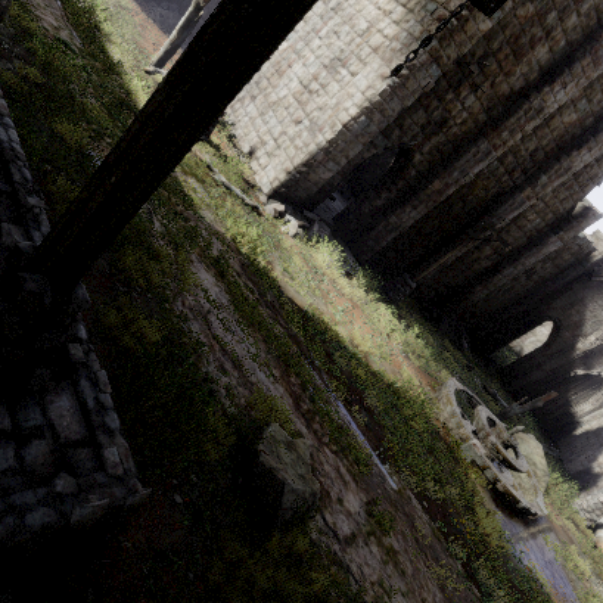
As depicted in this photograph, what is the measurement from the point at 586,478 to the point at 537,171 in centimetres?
1534

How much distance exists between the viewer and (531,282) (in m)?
28.2

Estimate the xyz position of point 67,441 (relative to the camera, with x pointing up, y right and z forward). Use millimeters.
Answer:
(-1238, -2083, 3965)

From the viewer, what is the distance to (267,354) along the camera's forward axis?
9.07 m

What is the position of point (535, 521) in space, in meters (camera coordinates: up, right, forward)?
(-6.15, 6.43, 14.64)

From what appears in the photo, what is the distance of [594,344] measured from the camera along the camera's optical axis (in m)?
29.3

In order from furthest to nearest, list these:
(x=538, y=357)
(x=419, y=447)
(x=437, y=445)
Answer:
(x=538, y=357), (x=437, y=445), (x=419, y=447)

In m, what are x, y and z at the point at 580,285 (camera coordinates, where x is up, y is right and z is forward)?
(0.99, 15.28, 28.95)

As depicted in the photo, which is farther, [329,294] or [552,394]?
[552,394]

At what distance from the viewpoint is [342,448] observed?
8939mm

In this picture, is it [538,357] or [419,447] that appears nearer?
[419,447]

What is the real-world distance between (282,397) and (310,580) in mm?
2987

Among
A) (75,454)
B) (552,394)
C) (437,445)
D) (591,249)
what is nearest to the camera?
(75,454)

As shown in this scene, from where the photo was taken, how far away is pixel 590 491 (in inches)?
959

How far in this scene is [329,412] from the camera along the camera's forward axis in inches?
368

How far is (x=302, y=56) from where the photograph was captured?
57.2ft

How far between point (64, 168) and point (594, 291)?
95.8 ft

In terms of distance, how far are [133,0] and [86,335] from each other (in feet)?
77.2

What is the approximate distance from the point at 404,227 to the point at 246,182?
24.1 ft

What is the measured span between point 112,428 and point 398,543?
595 centimetres

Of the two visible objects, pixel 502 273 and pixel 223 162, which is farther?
pixel 502 273

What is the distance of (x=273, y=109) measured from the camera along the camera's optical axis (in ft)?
57.8

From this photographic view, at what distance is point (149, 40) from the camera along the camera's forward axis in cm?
1878
